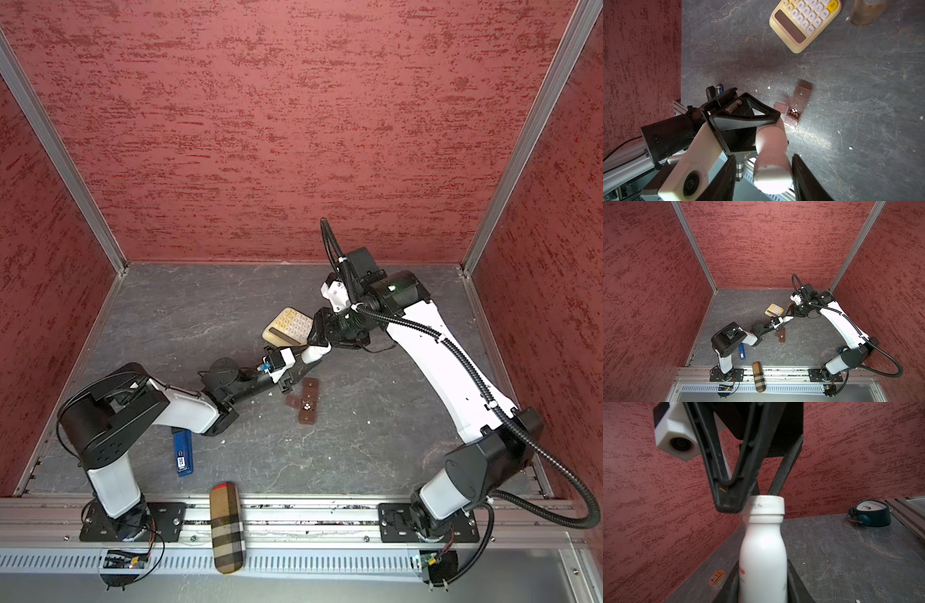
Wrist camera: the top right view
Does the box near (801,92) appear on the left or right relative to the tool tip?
Right.
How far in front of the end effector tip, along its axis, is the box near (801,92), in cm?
About 20.6 cm, forward only.
